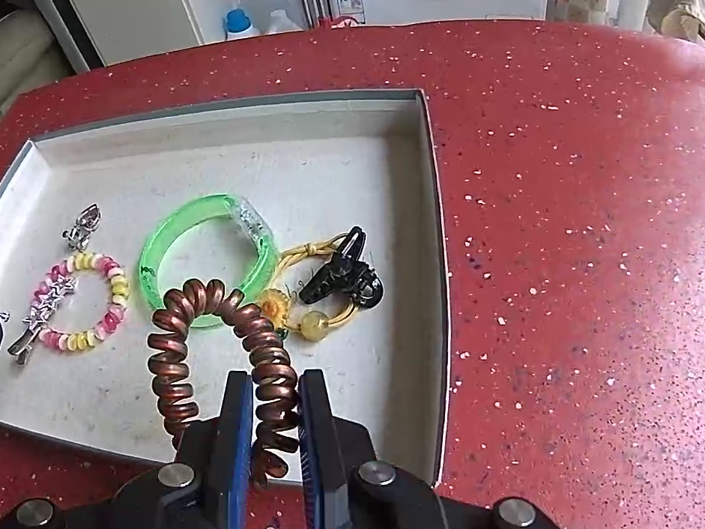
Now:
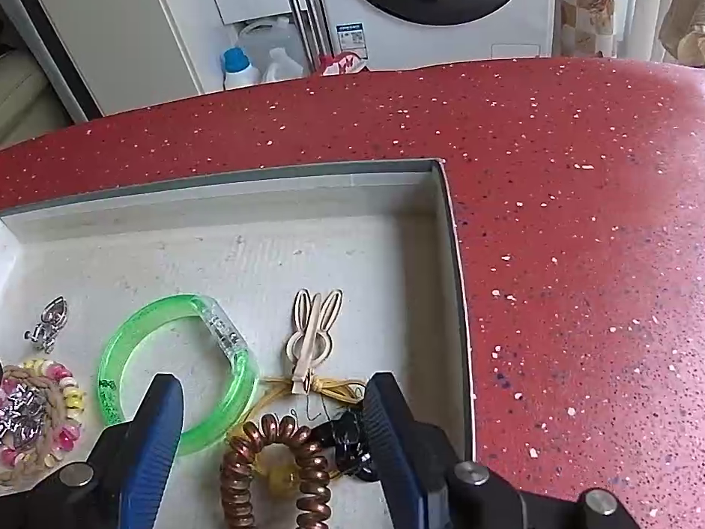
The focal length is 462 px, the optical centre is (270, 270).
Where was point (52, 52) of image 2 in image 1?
[62, 11]
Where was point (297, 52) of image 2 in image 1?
[296, 15]
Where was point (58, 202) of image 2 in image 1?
[92, 126]
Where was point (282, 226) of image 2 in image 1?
[290, 144]
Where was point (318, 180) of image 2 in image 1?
[322, 104]
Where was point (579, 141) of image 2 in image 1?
[547, 87]
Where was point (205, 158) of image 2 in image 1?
[221, 93]
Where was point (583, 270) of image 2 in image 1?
[543, 185]
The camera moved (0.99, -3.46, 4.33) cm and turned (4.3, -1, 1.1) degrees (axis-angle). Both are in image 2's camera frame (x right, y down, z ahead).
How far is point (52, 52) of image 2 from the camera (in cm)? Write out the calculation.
Match in image 1: (62, 11)
Lens distortion: too large to triangulate
Depth by eye ~ 85.1 cm
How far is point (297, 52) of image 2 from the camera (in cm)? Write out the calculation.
Match in image 1: (296, 15)
Lens distortion: too large to triangulate
Depth by eye ~ 107.7 cm
